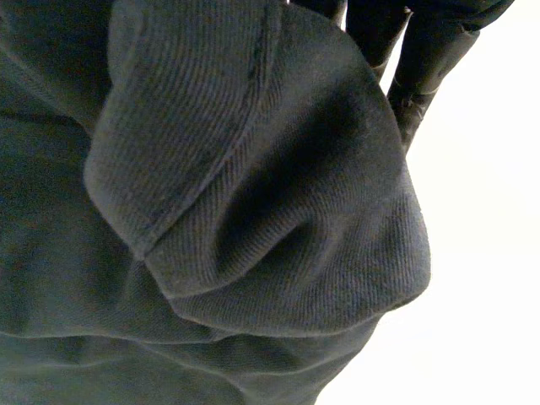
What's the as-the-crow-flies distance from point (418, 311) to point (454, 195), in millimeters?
Close to 209 millimeters.
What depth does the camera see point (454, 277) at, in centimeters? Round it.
Somewhere near 56 centimeters.
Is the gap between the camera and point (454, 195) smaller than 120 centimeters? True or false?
true
